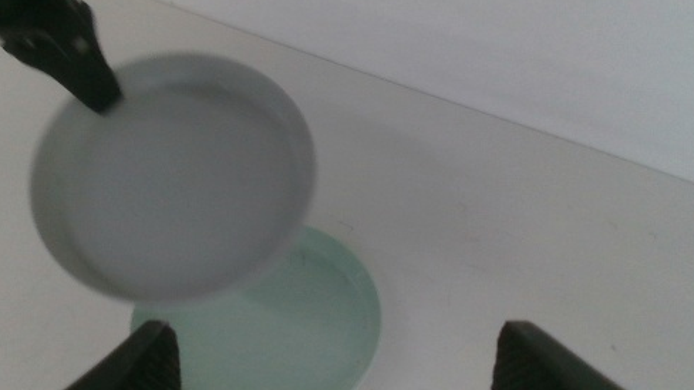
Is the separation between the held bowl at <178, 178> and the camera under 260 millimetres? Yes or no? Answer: No
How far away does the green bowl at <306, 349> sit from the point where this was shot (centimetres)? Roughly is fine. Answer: 47 centimetres
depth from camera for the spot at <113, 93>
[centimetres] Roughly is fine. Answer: 43 centimetres
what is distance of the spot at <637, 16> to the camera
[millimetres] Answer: 551 millimetres
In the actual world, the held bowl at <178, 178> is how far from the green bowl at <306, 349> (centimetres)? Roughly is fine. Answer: 16 centimetres
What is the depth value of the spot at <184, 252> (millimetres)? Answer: 413 millimetres
